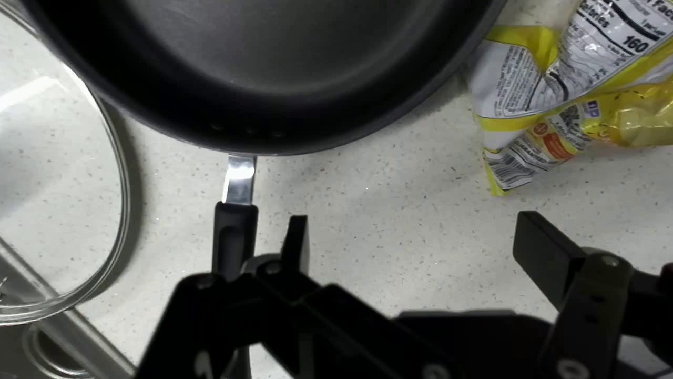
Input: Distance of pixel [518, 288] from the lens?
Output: About 32.6 centimeters.
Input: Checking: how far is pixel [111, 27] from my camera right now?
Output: About 24.4 centimeters.
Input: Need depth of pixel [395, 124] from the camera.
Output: About 28.0 centimeters.
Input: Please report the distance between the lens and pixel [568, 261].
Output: About 11.9 centimeters.
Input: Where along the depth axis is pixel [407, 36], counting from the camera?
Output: About 25.0 centimeters.
